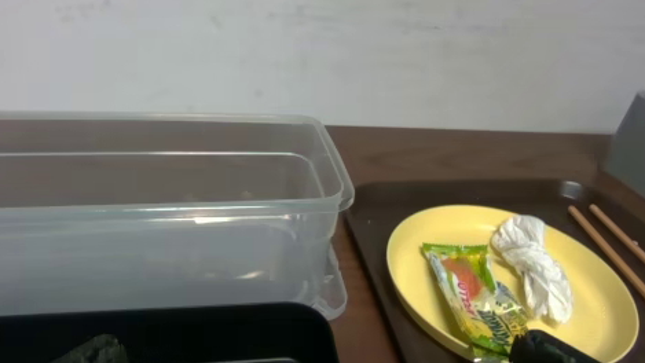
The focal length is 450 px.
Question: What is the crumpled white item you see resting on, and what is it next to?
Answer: It is on the yellow plate, next to the colourful wrapper.

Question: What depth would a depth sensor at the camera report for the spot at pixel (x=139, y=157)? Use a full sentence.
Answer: The distance between the lens and the spot at pixel (x=139, y=157) is 356 millimetres.

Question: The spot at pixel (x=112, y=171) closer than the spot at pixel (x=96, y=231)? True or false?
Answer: False

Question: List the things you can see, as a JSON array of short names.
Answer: ["clear plastic container", "black object in the foreground", "dark tray", "yellow plate", "colourful wrapper", "crumpled white tissue or cloth", "two brown sticks", "grey object at the right edge", "dark brown surface", "pale wall"]

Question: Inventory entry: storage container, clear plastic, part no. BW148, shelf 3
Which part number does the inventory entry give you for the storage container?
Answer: Part no. BW148

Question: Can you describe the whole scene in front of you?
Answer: I see a dark brown surface against a pale wall, with a clear plastic container on the left and a black object in front of it. On the right is a dark tray holding a yellow plate and a pair of brown sticks that look like chopsticks. A colourful food wrapper and a crumpled white tissue or cloth lie on the plate.

